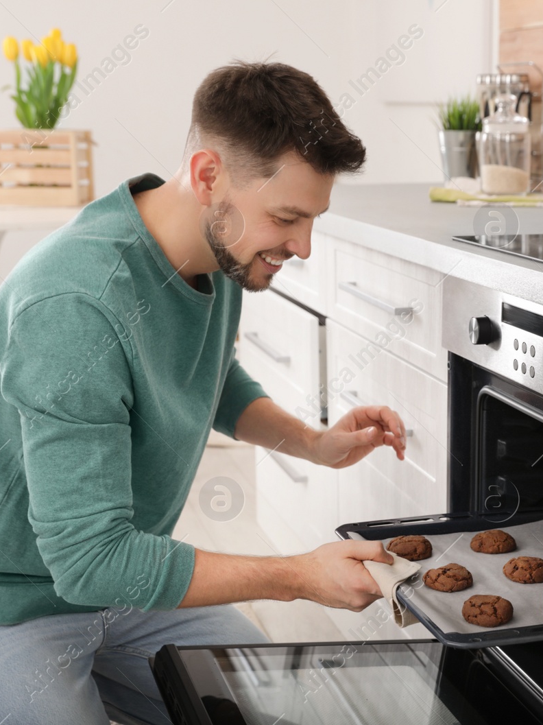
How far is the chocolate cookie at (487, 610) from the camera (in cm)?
110.2
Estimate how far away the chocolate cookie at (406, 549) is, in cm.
126.4
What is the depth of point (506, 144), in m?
2.37
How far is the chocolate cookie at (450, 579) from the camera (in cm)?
119.2
